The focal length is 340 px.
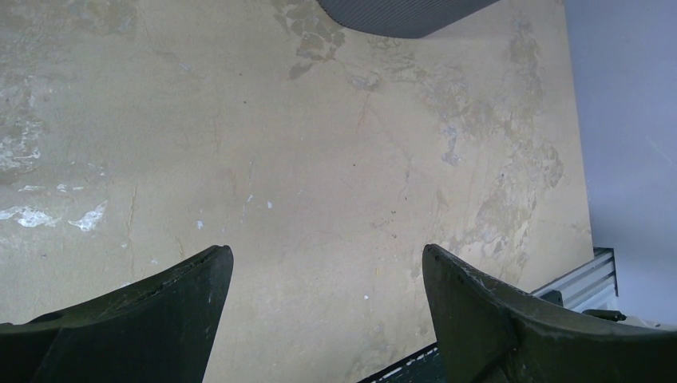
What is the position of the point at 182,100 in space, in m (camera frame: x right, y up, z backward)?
(-0.153, 0.090, -0.325)

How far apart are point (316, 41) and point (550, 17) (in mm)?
486

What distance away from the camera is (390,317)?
43.7 cm

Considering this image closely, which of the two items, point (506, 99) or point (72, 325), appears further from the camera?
point (506, 99)

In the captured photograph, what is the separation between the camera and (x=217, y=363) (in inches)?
13.24

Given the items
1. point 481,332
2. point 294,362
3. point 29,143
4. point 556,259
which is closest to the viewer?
point 481,332

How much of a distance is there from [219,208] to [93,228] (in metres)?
0.10

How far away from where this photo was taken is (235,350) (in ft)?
1.13

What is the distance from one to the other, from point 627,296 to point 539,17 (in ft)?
1.87

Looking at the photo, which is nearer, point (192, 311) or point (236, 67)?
point (192, 311)

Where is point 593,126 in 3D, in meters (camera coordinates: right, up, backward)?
(0.484, 0.133, -0.658)

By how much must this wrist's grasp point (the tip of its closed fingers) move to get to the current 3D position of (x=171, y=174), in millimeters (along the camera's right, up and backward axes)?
(-154, 43, -171)

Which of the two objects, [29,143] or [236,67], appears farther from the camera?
[236,67]

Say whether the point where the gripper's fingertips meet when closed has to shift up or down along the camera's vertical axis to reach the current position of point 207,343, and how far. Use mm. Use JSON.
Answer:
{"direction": "down", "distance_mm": 29}

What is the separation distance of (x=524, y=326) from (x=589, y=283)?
0.75 m

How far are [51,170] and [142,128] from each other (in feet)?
0.25

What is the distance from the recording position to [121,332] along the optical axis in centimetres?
7.3

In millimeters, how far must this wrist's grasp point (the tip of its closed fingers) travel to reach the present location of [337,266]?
260

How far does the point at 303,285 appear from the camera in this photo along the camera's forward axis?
0.38 m

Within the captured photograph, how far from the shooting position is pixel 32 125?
10.71 inches

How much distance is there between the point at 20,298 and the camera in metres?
0.27

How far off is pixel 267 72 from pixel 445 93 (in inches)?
10.14

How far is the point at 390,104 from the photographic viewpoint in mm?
442

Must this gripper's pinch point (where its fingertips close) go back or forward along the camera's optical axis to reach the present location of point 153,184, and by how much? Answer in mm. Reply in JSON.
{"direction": "forward", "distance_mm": 164}

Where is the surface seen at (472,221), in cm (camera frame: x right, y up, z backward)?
(19.2, -3.9, -51.0)

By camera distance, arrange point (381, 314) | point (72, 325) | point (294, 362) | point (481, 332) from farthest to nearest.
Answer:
1. point (381, 314)
2. point (294, 362)
3. point (481, 332)
4. point (72, 325)

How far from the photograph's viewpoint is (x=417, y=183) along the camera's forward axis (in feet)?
1.51
